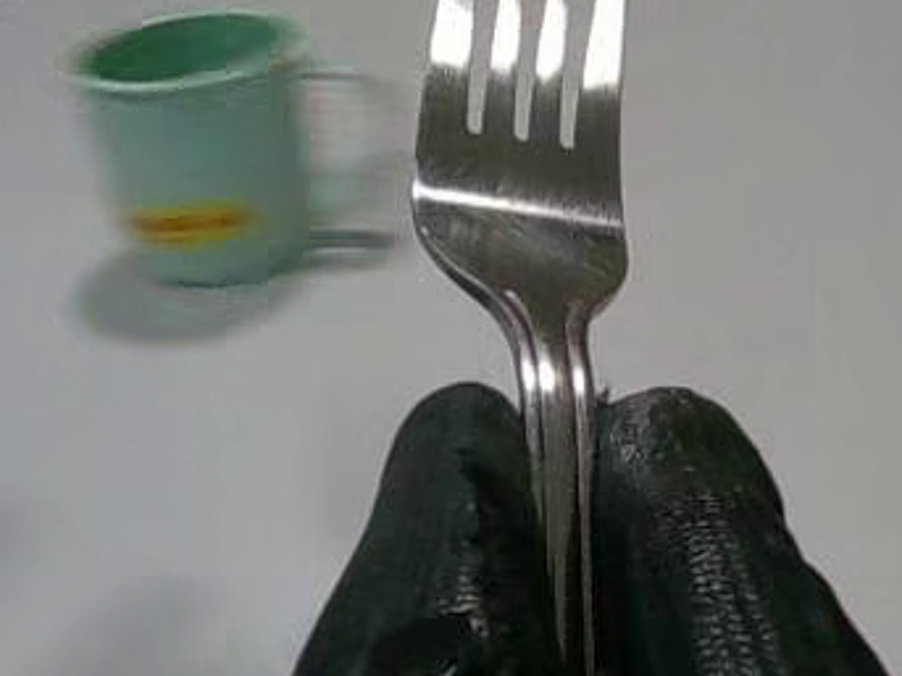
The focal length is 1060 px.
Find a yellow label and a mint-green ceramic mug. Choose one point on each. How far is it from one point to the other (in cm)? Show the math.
Yellow label: at (201, 222), depth ≈ 37.2 cm
Mint-green ceramic mug: at (195, 96), depth ≈ 34.8 cm
Gap in the image plane ≈ 3.9 cm
Depth gap = 37.2 - 34.8 = 2.4 cm
Total distance = √(gap in the image plane² + depth gap²) = √(3.9² + 2.4²) = 4.6 cm
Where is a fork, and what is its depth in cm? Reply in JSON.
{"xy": [516, 169], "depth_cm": 12.1}
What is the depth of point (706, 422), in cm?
8.4
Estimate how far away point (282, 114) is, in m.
0.370
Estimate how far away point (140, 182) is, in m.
0.362
